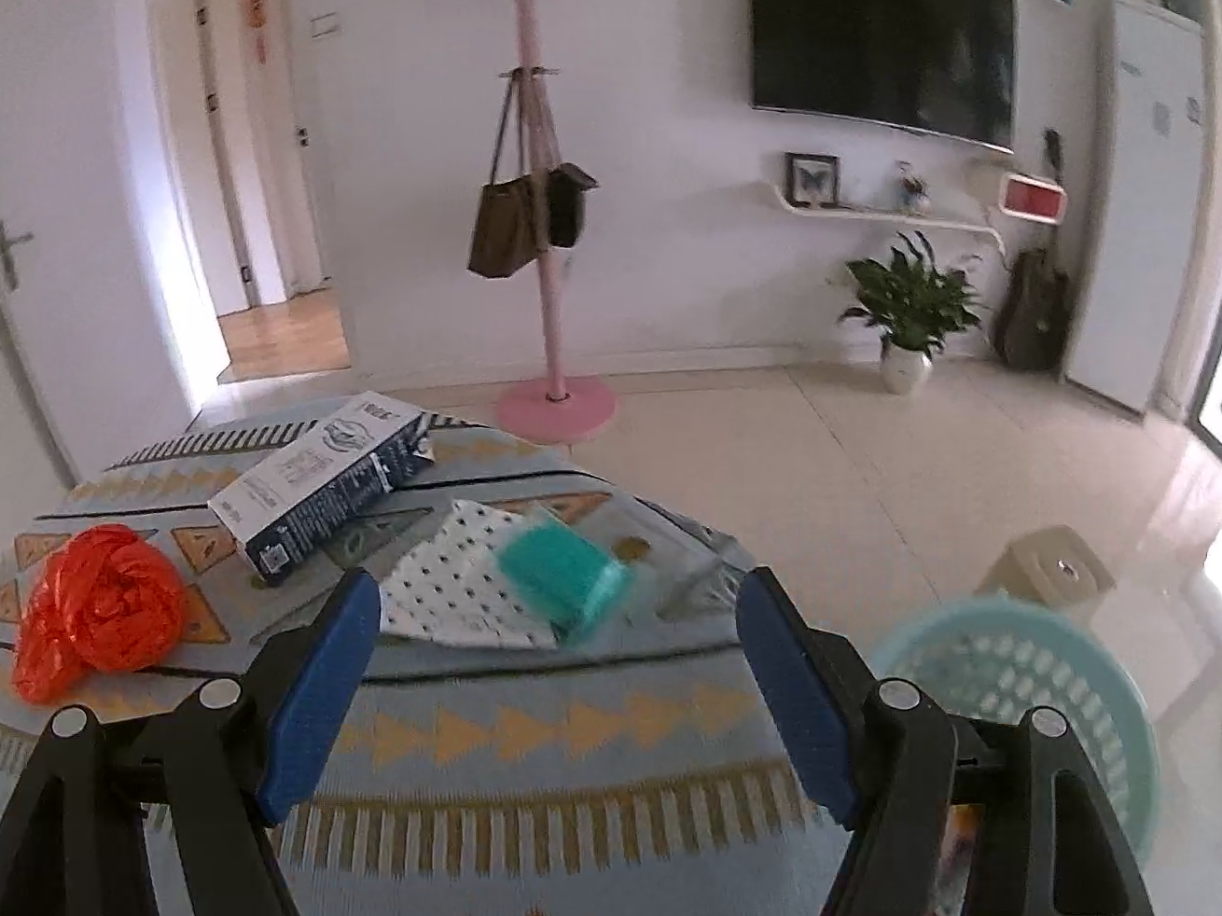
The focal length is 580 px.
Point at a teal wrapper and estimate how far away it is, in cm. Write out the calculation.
Location: (561, 575)
Endpoints: (518, 533), (604, 616)
Size in pixels = sqrt((604 - 518)^2 + (616 - 533)^2) = 120 px
Physical size: about 5.1 cm
Depth = focal length * physical size / size in pixels = 580 * 5.1 / 120 = 24.6 cm
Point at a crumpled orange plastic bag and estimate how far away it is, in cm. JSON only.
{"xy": [94, 608], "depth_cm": 21.2}
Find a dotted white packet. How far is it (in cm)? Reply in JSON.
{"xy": [463, 580], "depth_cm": 25.1}
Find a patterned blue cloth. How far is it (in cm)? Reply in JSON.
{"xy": [472, 762], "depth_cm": 19.5}
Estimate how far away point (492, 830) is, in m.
0.171
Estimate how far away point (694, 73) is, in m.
1.383
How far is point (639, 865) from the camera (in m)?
0.156
